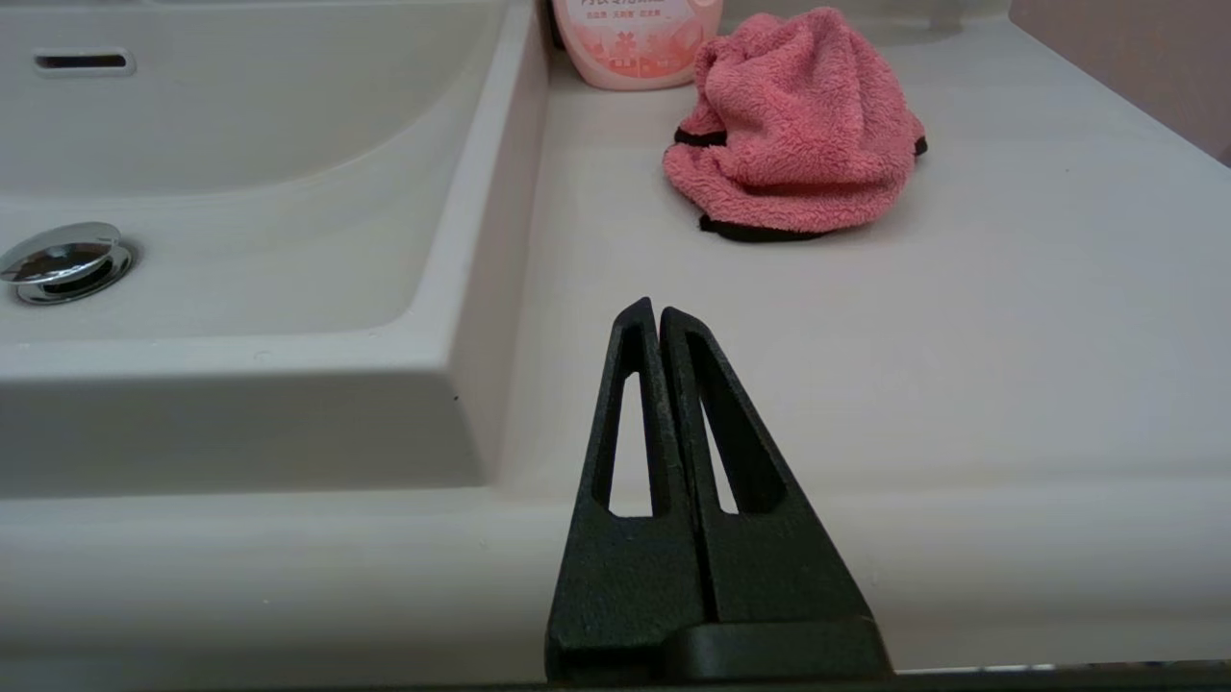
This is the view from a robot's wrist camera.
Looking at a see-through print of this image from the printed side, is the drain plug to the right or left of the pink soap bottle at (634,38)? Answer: left
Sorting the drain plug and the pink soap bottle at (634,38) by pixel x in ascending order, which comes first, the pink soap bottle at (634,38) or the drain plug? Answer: the drain plug
